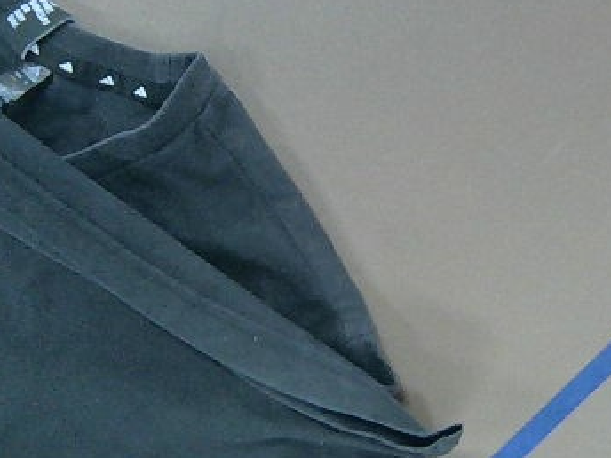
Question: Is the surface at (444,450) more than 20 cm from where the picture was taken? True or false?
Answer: true

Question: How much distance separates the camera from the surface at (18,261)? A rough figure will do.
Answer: 0.39 m

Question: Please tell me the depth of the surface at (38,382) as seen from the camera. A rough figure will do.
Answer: 0.39 m

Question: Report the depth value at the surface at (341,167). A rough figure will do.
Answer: 0.37 m

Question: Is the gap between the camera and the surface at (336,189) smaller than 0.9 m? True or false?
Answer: true

